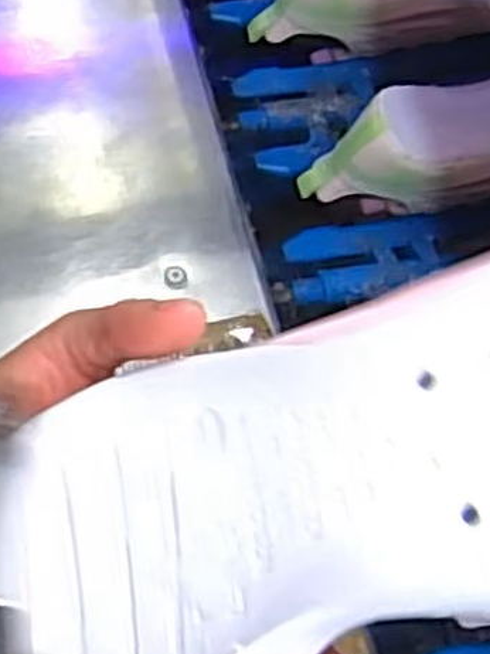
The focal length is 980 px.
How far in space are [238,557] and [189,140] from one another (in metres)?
0.450

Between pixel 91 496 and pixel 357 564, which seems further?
pixel 91 496

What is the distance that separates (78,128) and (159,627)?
0.463 metres

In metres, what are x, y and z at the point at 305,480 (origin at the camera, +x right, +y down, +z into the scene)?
(0.014, 0.037, 0.255)

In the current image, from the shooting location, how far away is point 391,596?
0.780 feet

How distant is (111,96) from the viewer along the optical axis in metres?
0.673

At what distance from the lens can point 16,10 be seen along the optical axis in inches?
27.05

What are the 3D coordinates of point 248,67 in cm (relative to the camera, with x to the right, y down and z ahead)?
(0.3, -20.1, 74.3)

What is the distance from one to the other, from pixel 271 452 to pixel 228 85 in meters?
0.513

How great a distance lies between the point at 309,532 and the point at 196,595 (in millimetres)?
35

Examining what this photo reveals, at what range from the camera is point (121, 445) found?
282mm

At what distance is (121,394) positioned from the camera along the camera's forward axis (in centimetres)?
28.0

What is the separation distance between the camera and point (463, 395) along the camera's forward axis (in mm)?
242

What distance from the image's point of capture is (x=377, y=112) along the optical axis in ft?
2.067

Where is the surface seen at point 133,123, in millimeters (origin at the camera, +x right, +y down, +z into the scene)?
(-77, -142, 668)

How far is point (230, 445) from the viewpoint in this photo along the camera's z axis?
267mm

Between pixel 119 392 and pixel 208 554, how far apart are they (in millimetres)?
50

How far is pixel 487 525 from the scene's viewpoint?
233 mm
